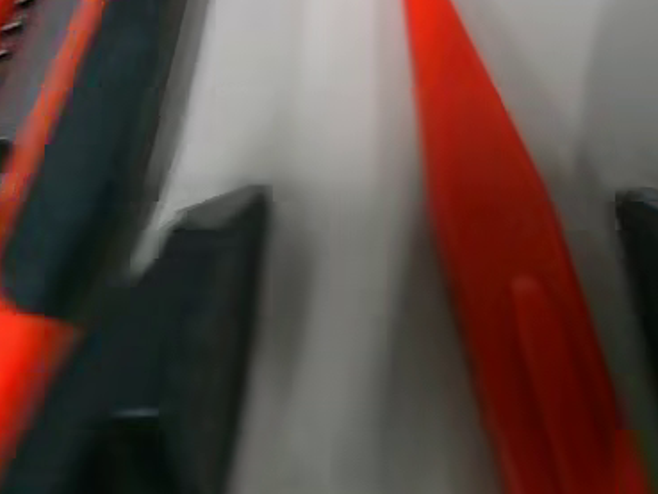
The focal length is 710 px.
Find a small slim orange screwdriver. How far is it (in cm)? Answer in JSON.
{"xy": [503, 263], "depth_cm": 9.6}
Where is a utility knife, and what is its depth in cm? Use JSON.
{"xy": [15, 156], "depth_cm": 9.0}
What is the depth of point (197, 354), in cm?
6.8
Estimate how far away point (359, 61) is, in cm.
11.2
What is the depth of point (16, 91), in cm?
9.9
